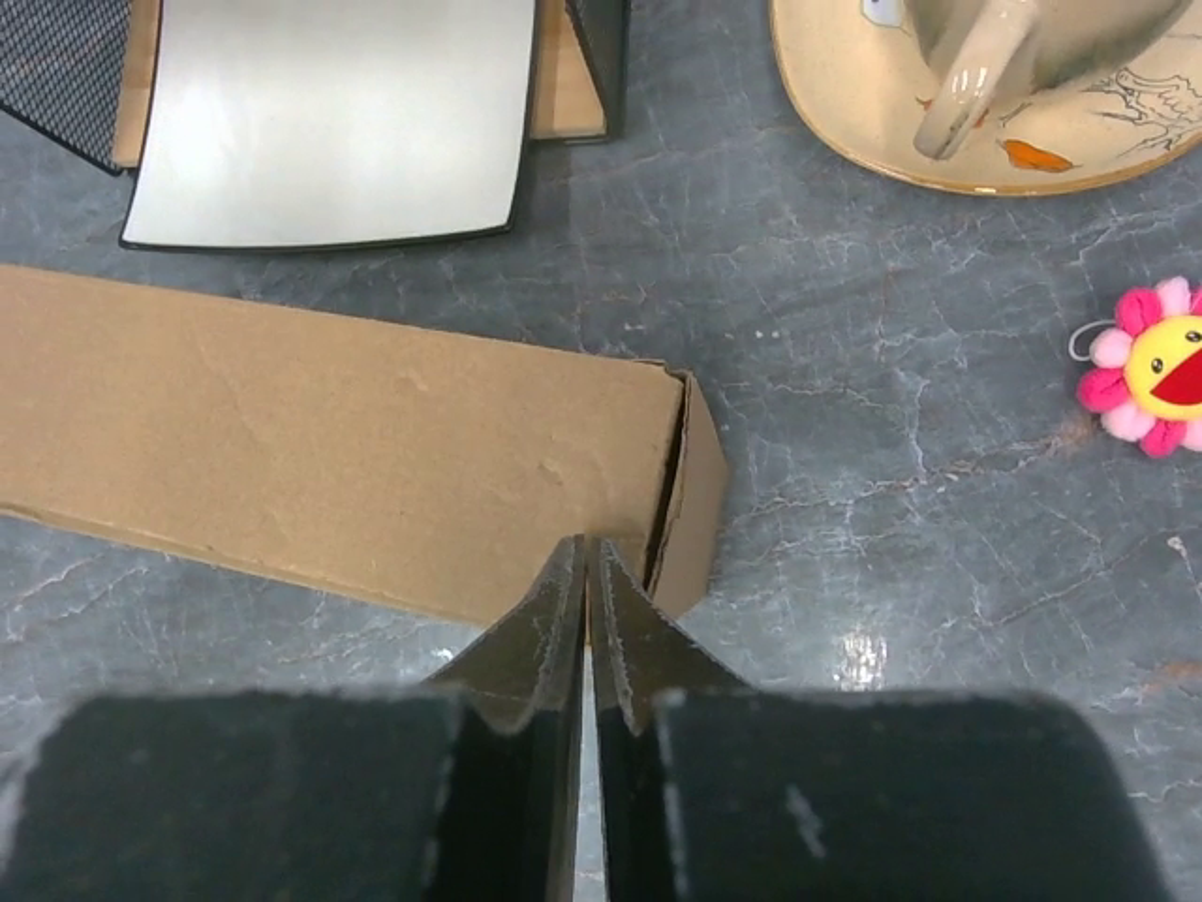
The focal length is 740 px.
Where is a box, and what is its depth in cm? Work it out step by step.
Location: (361, 459)
Edge pixels: (330, 589), (371, 321)
Size in the image = √((371 - 330)² + (589 - 321)²) = 271 px
Physical size ≈ 6.2 cm
Distance from the camera = focal length × physical size / size in the image = 740 × 6.2 / 271 = 16.9 cm
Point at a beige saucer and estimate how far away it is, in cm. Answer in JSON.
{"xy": [857, 76], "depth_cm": 32.4}
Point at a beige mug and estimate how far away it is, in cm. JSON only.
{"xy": [996, 51], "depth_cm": 24.1}
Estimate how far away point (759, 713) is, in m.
0.034
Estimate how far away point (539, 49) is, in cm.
34.2
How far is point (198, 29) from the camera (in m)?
0.387
